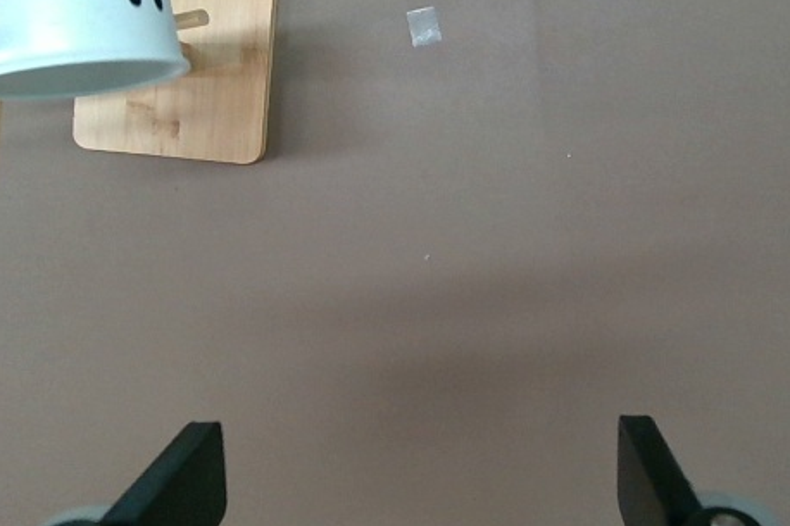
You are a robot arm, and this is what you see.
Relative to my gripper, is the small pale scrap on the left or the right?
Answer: Left.
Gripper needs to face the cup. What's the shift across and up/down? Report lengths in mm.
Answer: 161 millimetres to the left; 127 millimetres up.
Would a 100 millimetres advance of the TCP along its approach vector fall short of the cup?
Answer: Yes.
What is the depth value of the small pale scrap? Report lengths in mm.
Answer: 556 millimetres.
